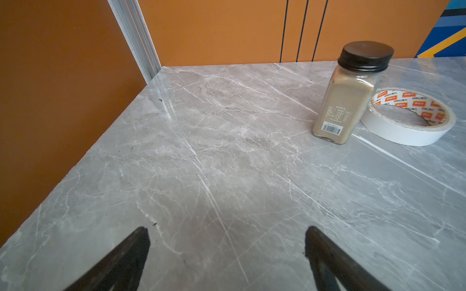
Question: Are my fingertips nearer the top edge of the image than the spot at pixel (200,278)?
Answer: yes

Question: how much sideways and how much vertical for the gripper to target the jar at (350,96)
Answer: 135 mm right, 51 mm up

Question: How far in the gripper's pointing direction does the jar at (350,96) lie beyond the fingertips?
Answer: 115 mm

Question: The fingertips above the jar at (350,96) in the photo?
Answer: no

